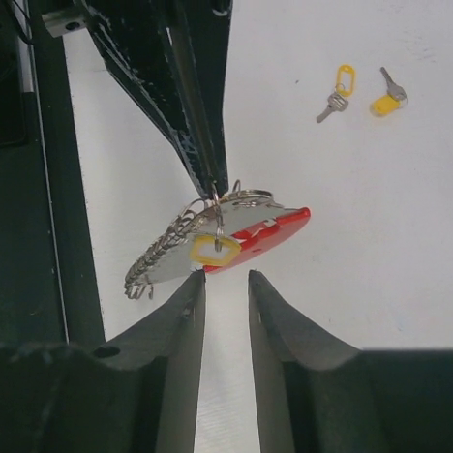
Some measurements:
the fingertips are the origin. camera axes are x right, y down, z forward. where is the silver key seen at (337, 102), in cm?
(13.7, -18.7, 32.2)
With x right, y down, z forward as the camera axes, give the position of the yellow tag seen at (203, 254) relative to the gripper's fingertips in cm.
(-1.2, -0.9, 4.5)
Using the camera's axis convention (x right, y down, z forward), give the vector in cm that goes from the gripper's fingertips to the red clip.
(1.9, -1.7, 7.0)
